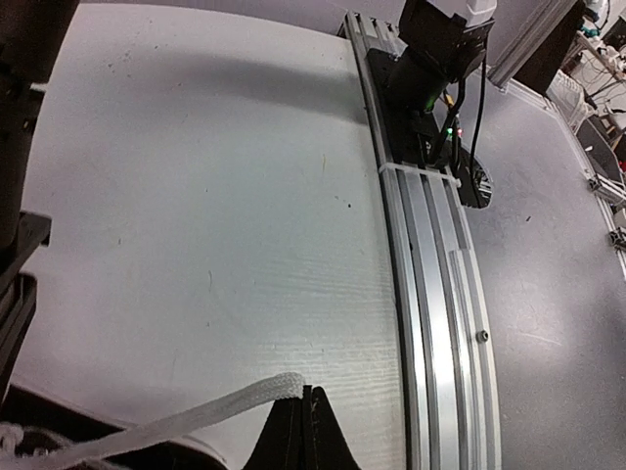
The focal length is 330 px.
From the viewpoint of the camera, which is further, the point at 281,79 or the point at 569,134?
the point at 569,134

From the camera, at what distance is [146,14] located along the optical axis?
1.159 ft

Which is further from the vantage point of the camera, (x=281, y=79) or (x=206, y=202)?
(x=281, y=79)

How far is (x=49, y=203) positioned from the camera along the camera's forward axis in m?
0.214

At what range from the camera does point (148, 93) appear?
29.1 cm

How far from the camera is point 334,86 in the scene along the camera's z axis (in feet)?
1.224

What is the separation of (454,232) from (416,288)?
77mm

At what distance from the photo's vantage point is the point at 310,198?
287 millimetres

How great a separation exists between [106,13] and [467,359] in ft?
1.922

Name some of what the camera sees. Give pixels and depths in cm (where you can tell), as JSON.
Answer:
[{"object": "white lace strand", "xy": [196, 416]}, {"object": "aluminium rail", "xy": [430, 294], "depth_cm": 26.5}]

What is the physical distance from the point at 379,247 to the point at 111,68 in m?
0.337

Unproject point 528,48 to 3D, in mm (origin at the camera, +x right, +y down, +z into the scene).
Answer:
(390, -314, 431)

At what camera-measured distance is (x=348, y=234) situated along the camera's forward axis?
28.2 centimetres

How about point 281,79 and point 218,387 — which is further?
point 281,79

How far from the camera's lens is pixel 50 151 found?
23.3cm

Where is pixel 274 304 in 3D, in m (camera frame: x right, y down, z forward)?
(-0.022, 0.054, 0.236)

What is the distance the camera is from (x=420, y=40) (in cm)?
27.6

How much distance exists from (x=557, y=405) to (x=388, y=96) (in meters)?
0.399
